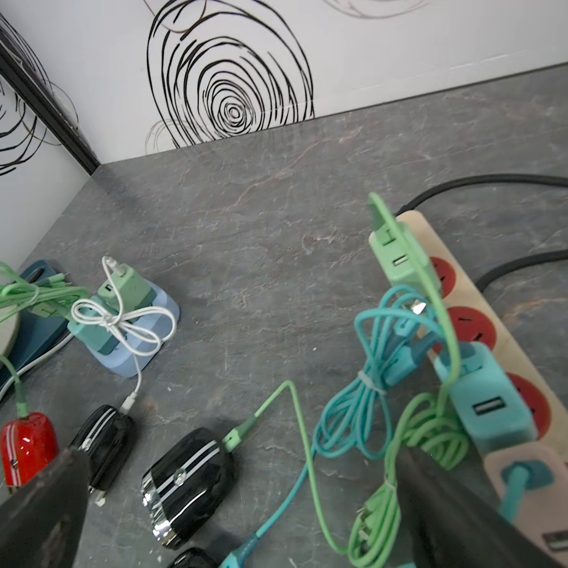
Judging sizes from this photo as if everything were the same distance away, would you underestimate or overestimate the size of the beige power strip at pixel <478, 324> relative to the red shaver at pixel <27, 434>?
overestimate

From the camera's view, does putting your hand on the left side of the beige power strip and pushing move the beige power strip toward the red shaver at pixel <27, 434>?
no

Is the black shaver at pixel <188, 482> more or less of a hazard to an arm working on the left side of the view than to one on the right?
more

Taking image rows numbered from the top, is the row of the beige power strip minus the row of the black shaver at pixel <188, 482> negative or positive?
negative

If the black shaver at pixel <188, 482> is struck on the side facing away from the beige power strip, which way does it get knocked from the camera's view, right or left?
right

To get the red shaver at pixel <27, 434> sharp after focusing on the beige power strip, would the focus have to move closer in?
no

